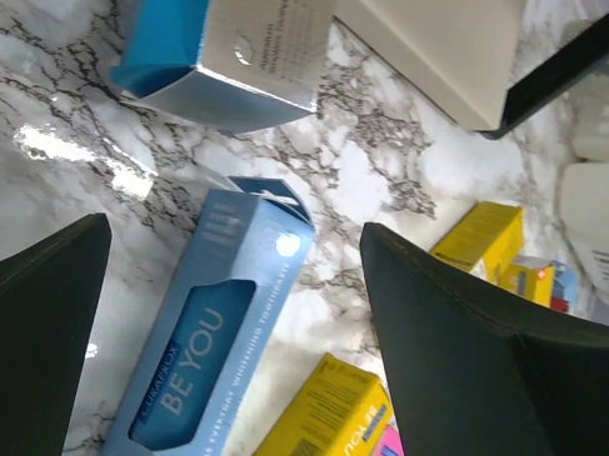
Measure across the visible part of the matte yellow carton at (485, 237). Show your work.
True size ≈ 4.8 cm
Edge pixels: (461, 220), (514, 258)
Size in the image = √((514 - 461)² + (258 - 220)²) = 65 px
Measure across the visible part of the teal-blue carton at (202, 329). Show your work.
True size ≈ 4.5 cm
Edge pixels: (161, 312), (260, 354)
Size in the image = √((260 - 161)² + (354 - 312)²) = 108 px
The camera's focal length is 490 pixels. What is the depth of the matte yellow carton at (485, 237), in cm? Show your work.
Depth = focal length × true size / size in the image = 490 × 4.8 / 65 = 36.2 cm
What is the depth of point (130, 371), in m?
0.202
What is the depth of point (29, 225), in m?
0.168
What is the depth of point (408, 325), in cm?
10.7
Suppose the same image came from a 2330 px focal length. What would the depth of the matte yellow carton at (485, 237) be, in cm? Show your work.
Depth = focal length × true size / size in the image = 2330 × 4.8 / 65 = 172.1 cm
